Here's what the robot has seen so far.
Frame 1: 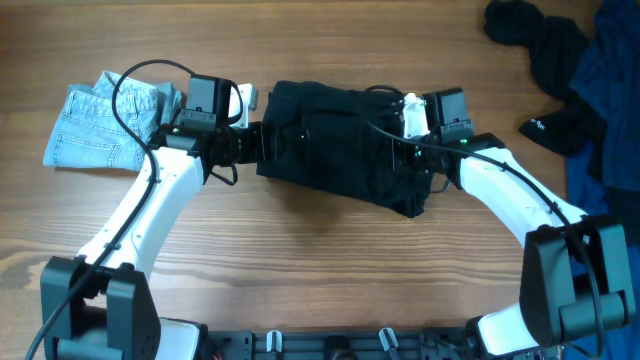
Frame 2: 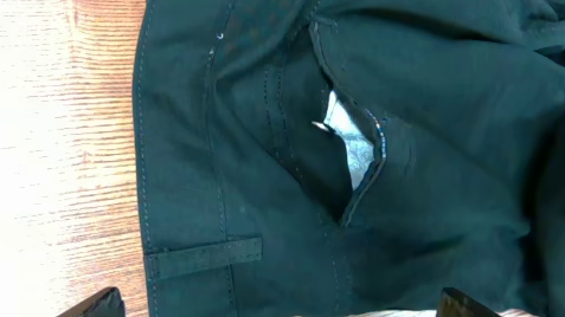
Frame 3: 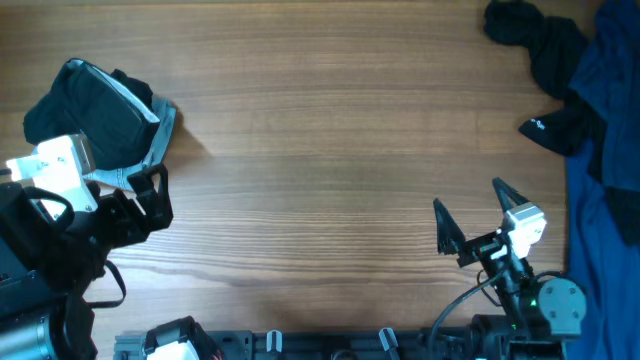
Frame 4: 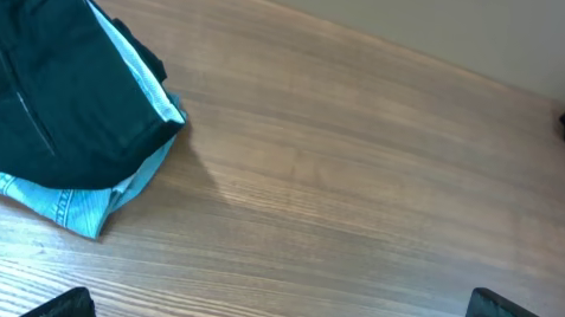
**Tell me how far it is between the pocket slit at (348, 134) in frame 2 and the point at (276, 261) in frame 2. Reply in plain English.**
The distance of the pocket slit at (348, 134) in frame 2 from the point at (276, 261) in frame 2 is about 0.079 meters.

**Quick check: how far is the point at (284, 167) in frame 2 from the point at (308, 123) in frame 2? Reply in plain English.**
The distance separating the point at (284, 167) in frame 2 and the point at (308, 123) in frame 2 is roughly 0.027 meters.

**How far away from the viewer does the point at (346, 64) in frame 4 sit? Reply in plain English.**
The range from the camera to the point at (346, 64) in frame 4 is 0.644 meters.

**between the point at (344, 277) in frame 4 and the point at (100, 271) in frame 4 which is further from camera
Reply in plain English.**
Between the point at (100, 271) in frame 4 and the point at (344, 277) in frame 4, the one that lies farther from the camera is the point at (344, 277) in frame 4.

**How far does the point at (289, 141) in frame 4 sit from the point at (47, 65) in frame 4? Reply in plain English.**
As the crow flies, the point at (47, 65) in frame 4 to the point at (289, 141) in frame 4 is 0.301 meters.

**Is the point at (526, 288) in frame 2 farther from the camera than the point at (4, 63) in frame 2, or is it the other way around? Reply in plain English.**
When the point at (526, 288) in frame 2 and the point at (4, 63) in frame 2 are compared by camera distance, the farther is the point at (526, 288) in frame 2.

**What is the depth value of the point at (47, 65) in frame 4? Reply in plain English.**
Seen from the camera, the point at (47, 65) in frame 4 lies at a depth of 0.356 meters.

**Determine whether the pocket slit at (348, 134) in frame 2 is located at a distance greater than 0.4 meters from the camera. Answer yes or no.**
no

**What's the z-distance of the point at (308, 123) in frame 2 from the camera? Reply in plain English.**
Looking through the camera, the point at (308, 123) in frame 2 is about 0.205 meters away.

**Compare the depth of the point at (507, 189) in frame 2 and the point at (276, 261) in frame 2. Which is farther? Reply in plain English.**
Comparing the point at (276, 261) in frame 2 and the point at (507, 189) in frame 2, the more distant object is the point at (507, 189) in frame 2.

